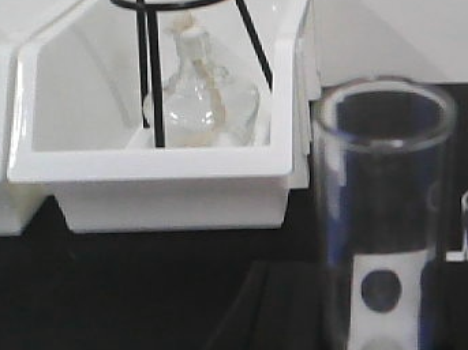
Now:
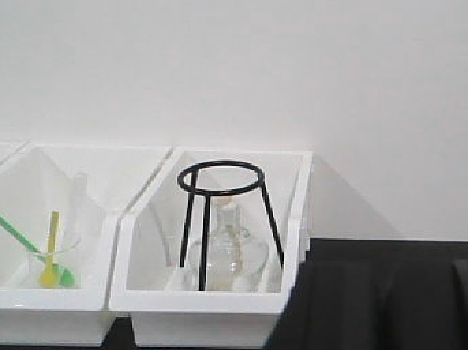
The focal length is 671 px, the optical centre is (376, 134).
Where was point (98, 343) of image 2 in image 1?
[16, 232]
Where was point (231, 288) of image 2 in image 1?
[208, 148]
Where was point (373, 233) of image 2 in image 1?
[407, 76]
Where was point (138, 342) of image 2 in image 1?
[73, 227]
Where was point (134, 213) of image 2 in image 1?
[42, 40]
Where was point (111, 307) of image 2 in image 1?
[12, 177]
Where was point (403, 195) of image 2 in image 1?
[445, 20]
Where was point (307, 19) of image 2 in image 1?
out of view
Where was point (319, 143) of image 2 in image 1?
out of view
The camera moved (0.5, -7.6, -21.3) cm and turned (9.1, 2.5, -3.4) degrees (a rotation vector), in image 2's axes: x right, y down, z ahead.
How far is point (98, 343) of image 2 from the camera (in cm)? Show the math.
In image 1: (16, 232)
Lens distortion: small
With the camera's turn undone = (16, 232) rotated by (-9.1, -2.5, 3.4) degrees = (-45, 324)
Disparity in x = -45 - 98 = -143 px
Pixels from centre = -45 - 376 = -421 px
Depth = (focal length · move right - pixels from centre · move ahead) / disparity = (671 · 0.5 - (-421) · (-21.3)) / (-143) = (335.5 - 8967.3) / (-143) = -8631.8 / (-143) = 60.4 cm
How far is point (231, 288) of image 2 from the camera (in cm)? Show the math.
In image 1: (208, 148)
Lens distortion: small
With the camera's turn undone = (208, 148) rotated by (-9.1, -2.5, 3.4) degrees = (170, 245)
Disparity in x = 170 - 231 = -61 px
Pixels from centre = 170 - 376 = -206 px
Depth = (focal length · move right - pixels from centre · move ahead) / disparity = (671 · 0.5 - (-206) · (-21.3)) / (-61) = (335.5 - 4387.8) / (-61) = -4052.3 / (-61) = 66.4 cm
